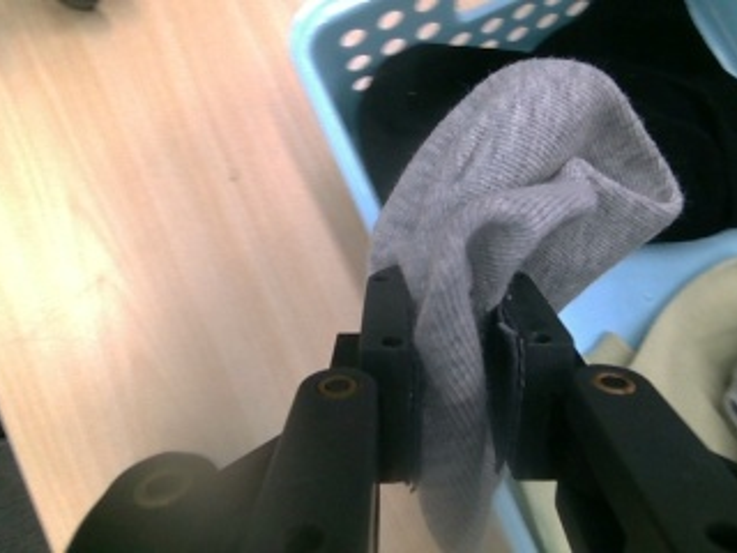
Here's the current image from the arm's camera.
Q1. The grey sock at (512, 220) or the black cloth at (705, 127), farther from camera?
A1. black cloth

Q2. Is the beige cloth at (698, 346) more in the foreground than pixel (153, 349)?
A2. Yes.

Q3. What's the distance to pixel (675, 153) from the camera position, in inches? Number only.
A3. 8.2

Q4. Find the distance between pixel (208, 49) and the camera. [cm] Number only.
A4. 26.1

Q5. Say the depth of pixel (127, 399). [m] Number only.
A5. 0.247

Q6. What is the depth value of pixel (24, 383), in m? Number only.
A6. 0.252

